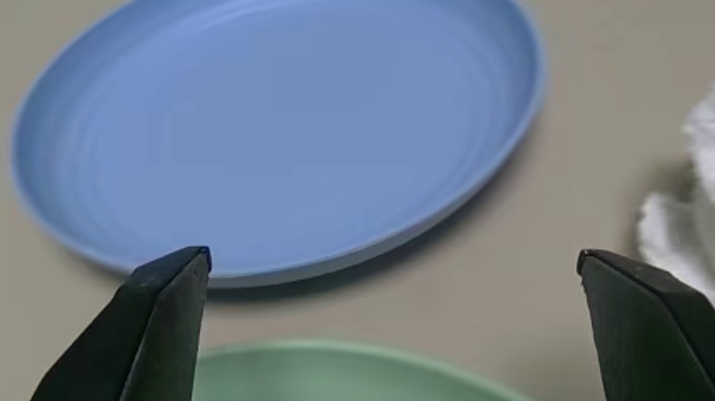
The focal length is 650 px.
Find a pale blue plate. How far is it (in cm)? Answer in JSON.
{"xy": [289, 108], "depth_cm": 25.4}
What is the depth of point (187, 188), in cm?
22.8
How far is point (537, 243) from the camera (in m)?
0.19
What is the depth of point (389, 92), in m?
0.25
